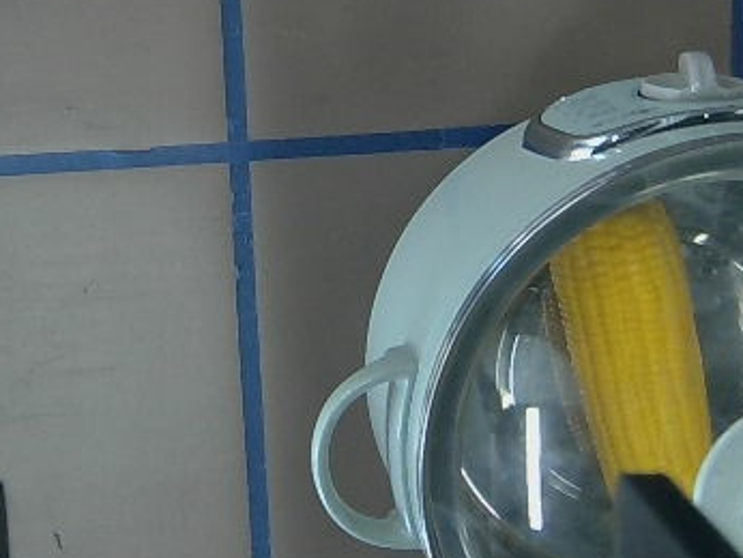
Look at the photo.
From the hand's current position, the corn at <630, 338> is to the right.
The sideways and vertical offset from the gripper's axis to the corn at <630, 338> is 15 centimetres to the right and 4 centimetres down.
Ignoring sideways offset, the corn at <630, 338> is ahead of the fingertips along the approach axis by 23 centimetres.
